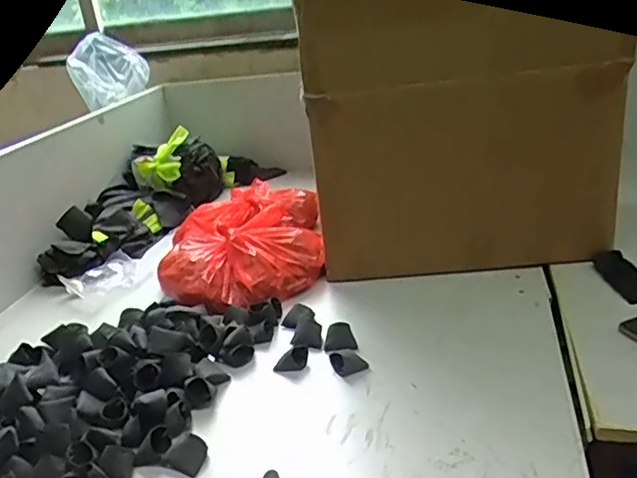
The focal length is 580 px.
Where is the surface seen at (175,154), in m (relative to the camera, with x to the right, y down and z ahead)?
(-0.309, -0.183, 1.255)

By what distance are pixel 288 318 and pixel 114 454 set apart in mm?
313

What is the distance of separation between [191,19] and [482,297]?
43.67 inches

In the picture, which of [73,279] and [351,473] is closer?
[351,473]

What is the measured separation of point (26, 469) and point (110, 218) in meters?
0.61

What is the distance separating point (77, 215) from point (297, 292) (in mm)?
481

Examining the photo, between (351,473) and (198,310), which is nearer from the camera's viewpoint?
(351,473)

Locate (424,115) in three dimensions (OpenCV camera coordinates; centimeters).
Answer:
(17.5, -20.4, 96.0)

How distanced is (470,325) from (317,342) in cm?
31.5

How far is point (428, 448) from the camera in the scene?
1.970ft

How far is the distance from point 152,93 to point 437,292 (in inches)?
33.03

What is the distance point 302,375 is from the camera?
73.6cm

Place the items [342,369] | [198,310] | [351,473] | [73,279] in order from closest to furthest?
[351,473], [342,369], [198,310], [73,279]

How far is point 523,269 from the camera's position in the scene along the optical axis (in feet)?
2.92

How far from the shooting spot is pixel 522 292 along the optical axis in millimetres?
892

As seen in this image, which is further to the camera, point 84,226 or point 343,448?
point 84,226

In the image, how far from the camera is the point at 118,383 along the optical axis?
701 millimetres

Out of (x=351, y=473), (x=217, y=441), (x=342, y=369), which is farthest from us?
(x=342, y=369)

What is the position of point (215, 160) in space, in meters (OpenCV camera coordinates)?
(-0.241, -0.185, 1.359)

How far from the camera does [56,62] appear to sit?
1.59m

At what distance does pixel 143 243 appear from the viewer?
1.14 metres

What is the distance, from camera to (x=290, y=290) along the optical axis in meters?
0.90

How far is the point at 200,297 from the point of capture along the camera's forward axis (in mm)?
883
